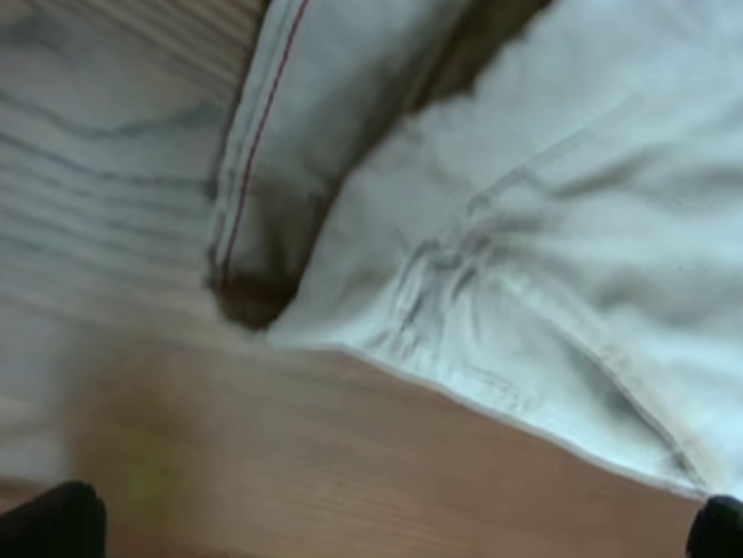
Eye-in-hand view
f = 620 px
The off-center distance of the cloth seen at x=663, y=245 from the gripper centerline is 8.5cm to the right.
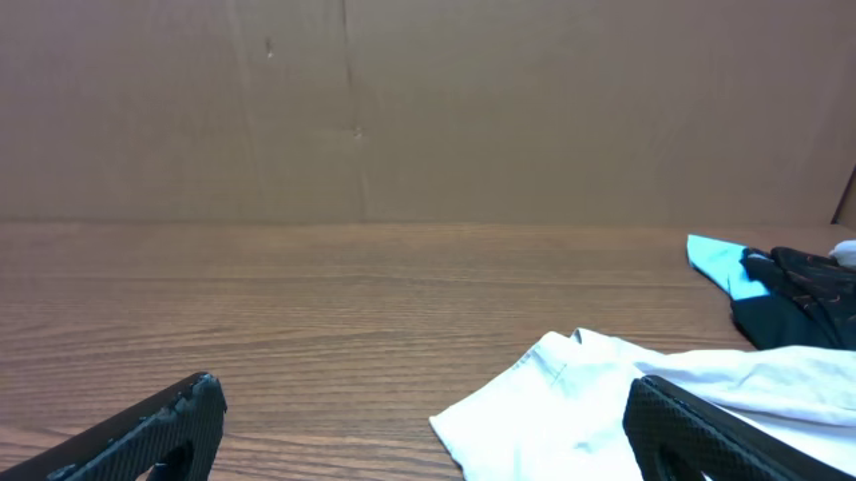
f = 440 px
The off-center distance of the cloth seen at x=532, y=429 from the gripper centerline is 7.5cm to the right.
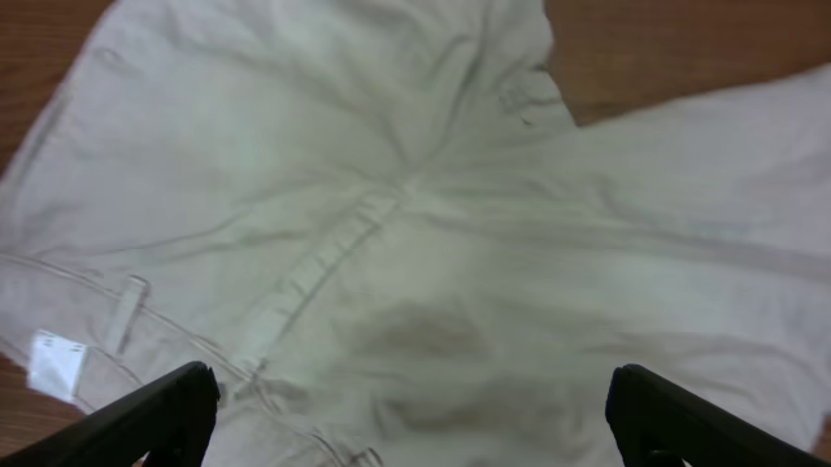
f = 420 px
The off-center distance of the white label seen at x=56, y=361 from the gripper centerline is 24.2cm to the left.
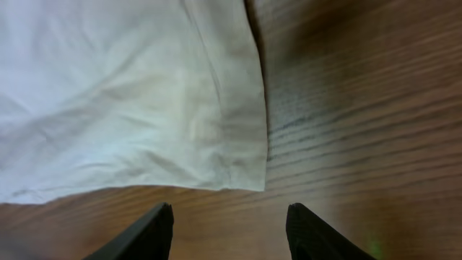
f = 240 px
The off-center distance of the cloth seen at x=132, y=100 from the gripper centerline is 7.0cm to the left.
